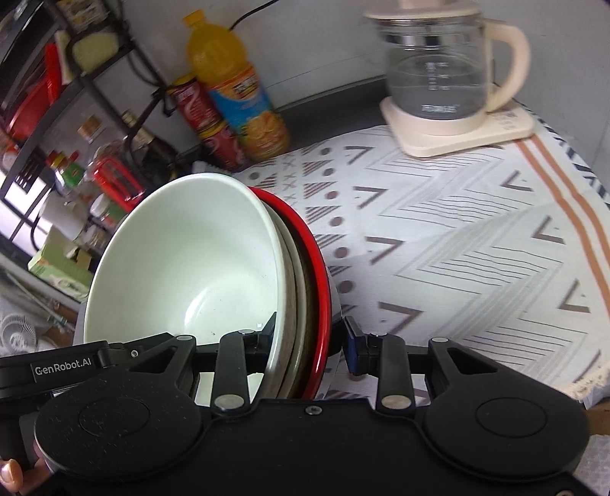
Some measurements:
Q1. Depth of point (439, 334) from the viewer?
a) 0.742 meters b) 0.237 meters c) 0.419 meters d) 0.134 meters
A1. b) 0.237 meters

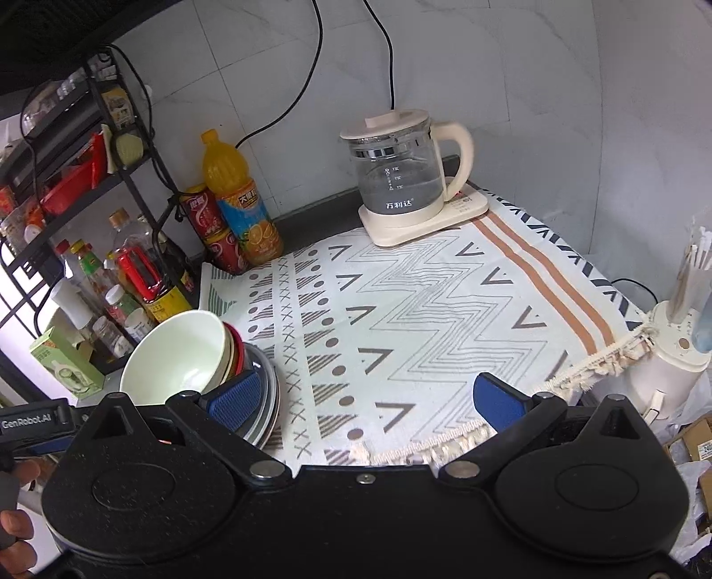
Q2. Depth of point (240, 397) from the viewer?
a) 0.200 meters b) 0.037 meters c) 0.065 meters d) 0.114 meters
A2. d) 0.114 meters

